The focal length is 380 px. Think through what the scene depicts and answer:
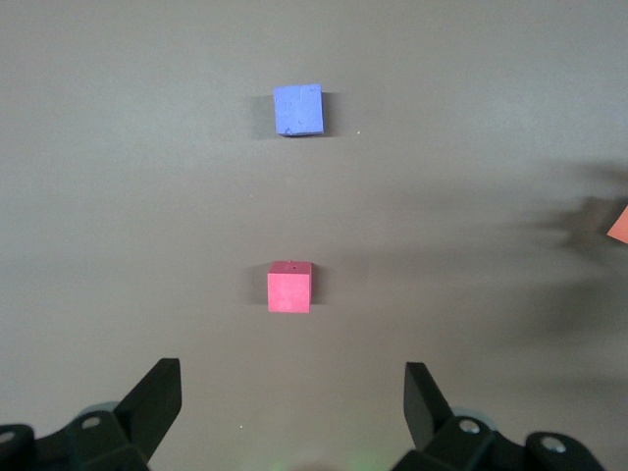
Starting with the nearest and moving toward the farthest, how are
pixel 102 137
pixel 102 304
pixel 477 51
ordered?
pixel 477 51, pixel 102 137, pixel 102 304

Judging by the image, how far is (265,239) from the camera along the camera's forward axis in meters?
0.589

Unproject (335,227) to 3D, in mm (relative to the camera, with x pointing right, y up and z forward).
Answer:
(27, 19, 581)

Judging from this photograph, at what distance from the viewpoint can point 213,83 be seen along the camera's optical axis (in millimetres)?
539

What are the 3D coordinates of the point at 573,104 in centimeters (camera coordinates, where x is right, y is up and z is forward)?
(36.1, 19.1, 53.1)

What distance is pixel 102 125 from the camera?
55.7 centimetres

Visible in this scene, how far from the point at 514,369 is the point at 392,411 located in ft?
0.702

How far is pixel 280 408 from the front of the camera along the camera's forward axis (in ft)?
2.149

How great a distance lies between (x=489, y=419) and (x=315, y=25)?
0.684 metres

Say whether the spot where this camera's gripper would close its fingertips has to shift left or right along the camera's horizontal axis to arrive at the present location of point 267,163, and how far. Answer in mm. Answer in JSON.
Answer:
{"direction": "left", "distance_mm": 63}

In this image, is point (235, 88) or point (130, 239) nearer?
point (235, 88)

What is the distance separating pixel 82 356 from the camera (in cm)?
64.4

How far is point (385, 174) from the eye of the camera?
56.1cm

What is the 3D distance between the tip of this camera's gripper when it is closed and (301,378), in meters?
0.506

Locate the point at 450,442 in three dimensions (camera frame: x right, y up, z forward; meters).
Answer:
(0.035, -0.053, 0.099)

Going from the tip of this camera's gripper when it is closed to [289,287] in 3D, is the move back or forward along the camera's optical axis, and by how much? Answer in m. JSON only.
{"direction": "forward", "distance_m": 0.379}

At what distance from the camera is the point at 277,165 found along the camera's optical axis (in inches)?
22.13

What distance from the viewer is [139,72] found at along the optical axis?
53.8 cm

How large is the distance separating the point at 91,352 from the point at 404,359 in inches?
20.82

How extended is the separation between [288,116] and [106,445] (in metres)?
0.449

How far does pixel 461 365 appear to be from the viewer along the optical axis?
62.6 cm

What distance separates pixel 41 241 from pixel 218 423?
1.380 ft

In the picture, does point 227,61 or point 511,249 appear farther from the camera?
point 511,249

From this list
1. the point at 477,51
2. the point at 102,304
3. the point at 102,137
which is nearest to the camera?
the point at 477,51

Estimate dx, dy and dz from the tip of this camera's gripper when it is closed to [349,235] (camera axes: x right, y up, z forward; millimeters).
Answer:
(60, 69, 418)

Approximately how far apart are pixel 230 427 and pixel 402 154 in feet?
1.790
